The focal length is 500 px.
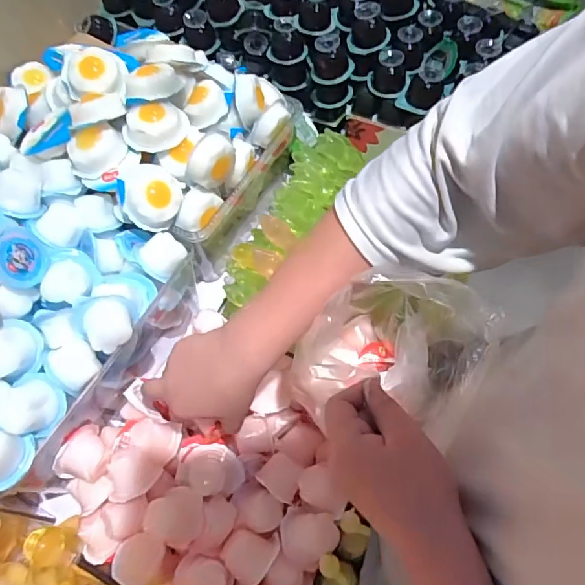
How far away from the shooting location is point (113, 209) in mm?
573

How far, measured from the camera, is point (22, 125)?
0.591 m

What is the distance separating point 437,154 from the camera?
356 mm

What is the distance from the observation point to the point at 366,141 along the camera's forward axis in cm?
71.4

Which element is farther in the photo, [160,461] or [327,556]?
[160,461]

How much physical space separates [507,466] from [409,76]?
537 millimetres

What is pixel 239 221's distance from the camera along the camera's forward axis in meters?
0.734

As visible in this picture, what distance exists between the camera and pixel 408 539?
0.320 m

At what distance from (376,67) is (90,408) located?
0.548m

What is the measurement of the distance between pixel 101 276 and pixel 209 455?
0.723ft

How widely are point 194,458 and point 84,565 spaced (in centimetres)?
15.9

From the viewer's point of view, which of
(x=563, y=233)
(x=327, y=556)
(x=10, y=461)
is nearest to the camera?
(x=563, y=233)

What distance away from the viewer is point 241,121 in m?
0.623

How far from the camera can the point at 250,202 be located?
2.227ft

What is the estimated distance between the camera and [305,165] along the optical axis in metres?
0.679

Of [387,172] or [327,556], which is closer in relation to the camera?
[387,172]

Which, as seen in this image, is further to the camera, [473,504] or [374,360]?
[374,360]

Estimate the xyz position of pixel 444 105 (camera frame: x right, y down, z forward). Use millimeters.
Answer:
(112, -138, 366)

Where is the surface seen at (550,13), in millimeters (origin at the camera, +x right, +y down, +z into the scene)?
(444, -481, 855)

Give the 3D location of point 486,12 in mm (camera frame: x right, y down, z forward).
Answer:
(272, -391, 694)

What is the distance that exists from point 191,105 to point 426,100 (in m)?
0.297

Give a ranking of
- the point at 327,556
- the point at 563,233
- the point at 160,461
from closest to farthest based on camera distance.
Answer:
the point at 563,233 → the point at 327,556 → the point at 160,461

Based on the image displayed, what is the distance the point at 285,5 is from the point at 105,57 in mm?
275
